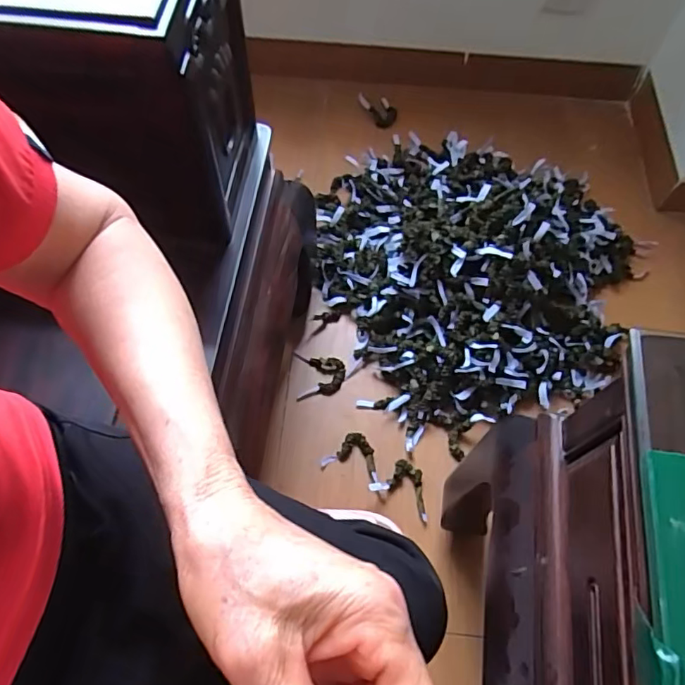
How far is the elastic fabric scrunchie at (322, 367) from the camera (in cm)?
105.1
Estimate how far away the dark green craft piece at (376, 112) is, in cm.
133.4
